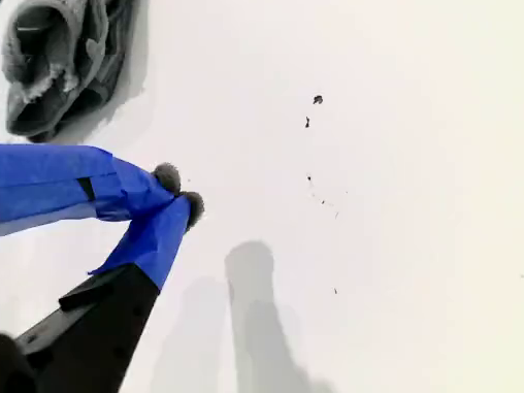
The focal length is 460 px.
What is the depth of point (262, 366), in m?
0.138
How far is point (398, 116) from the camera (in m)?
0.134
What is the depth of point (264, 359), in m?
0.139
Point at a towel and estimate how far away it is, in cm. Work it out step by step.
Position in the image: (67, 32)
Opposite edges: (14, 14), (127, 30)
Apparent span = √((127 − 14)² + (30 − 14)²) = 114 px
Actual span ≈ 6.5 cm
Distance = focal length × actual span / apparent span = 460 × 6.5 / 114 = 26.2 cm
